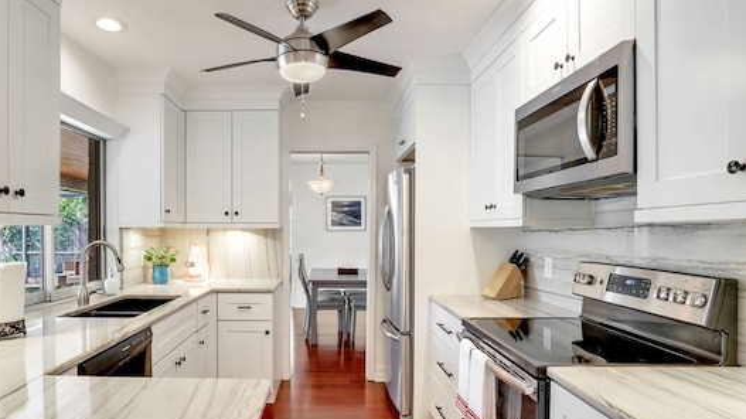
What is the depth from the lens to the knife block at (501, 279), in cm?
268.6
